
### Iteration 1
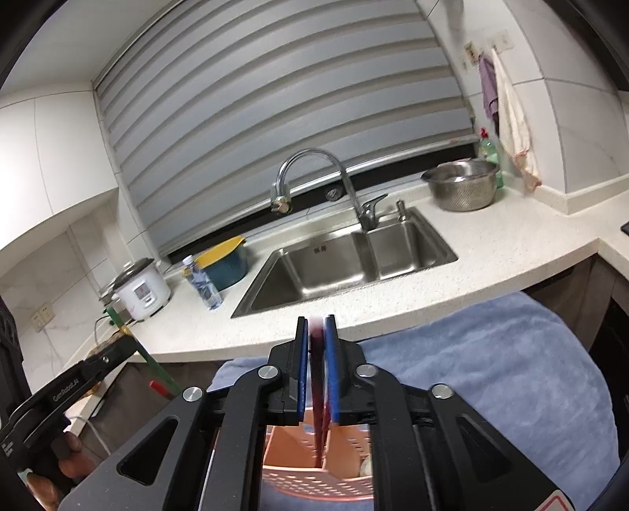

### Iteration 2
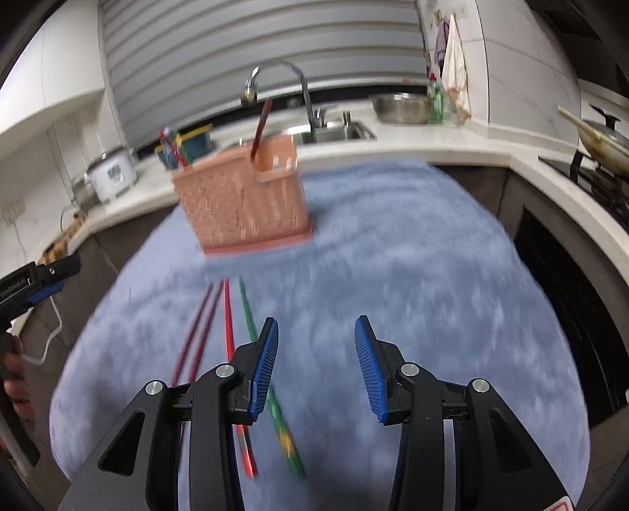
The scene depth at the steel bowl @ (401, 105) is 68.8 cm.
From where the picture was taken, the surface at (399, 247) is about 29.1 cm away.
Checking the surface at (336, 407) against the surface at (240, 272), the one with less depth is the surface at (336, 407).
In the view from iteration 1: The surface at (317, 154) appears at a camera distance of 68.4 cm.
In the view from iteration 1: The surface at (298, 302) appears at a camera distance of 55.8 cm.
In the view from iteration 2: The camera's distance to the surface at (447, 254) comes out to 26.1 cm.
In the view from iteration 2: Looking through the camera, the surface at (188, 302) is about 29.0 cm away.
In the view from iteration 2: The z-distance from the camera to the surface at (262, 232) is 33.6 cm.
